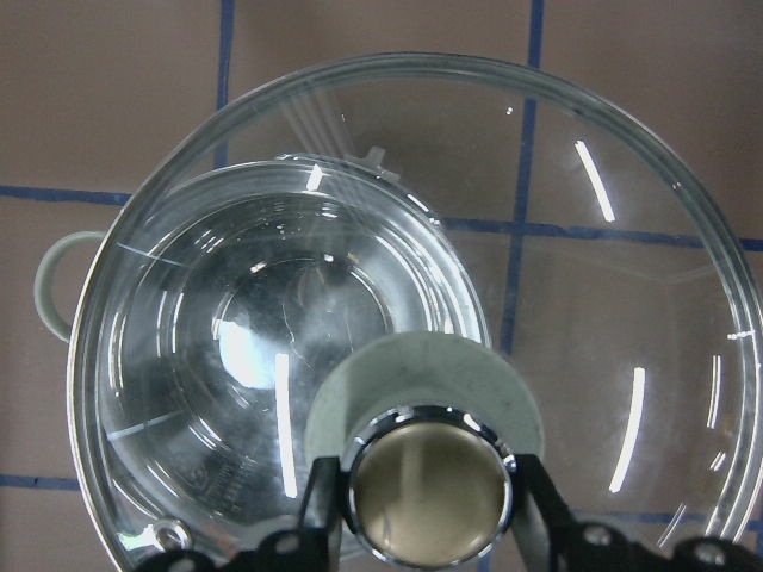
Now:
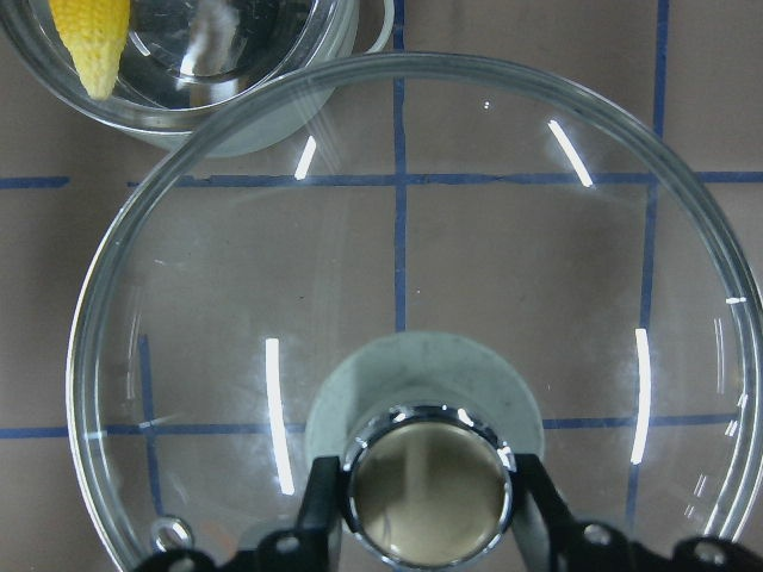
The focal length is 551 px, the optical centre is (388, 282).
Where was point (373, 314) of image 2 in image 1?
out of view
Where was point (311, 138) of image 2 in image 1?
hidden
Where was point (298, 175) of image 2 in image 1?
hidden
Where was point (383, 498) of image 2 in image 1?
moved
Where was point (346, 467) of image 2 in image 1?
moved
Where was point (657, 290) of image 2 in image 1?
out of view
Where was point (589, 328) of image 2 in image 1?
out of view
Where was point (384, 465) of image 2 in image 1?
moved
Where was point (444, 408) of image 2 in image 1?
moved
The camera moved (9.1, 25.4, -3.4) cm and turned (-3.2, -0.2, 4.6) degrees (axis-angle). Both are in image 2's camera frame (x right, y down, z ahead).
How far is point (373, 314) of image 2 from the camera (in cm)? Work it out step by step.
Same point in image 1: out of view, so can't triangulate
Depth: about 52.3 cm
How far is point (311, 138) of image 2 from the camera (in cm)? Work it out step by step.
Same point in image 1: hidden, so can't triangulate
Depth: about 49.9 cm
